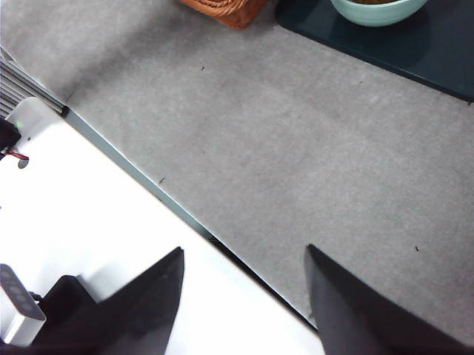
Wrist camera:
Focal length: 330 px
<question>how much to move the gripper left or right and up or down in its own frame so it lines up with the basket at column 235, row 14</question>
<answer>You'd move 1 cm left and 11 cm up.</answer>
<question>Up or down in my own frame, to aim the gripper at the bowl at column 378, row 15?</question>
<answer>It's up.</answer>
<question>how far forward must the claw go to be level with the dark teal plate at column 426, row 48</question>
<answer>About 26 cm along the axis.</answer>
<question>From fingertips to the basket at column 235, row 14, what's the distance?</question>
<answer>34 cm from the fingertips.</answer>
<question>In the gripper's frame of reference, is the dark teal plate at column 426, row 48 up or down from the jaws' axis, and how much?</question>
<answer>The gripper should go 7 cm up.</answer>
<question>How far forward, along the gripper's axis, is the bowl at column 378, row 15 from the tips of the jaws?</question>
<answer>About 25 cm along the axis.</answer>
